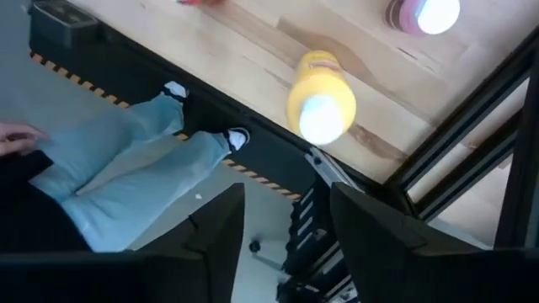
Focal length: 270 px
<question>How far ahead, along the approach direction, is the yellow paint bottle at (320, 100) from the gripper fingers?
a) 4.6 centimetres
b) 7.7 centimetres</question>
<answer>b) 7.7 centimetres</answer>
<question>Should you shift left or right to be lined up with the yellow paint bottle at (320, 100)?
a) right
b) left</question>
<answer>a) right</answer>
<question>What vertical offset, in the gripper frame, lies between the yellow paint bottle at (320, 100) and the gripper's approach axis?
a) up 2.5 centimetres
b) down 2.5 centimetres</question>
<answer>a) up 2.5 centimetres</answer>
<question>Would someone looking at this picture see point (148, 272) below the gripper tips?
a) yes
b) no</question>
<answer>a) yes</answer>
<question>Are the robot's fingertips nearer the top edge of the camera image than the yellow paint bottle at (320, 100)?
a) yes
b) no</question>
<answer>b) no</answer>
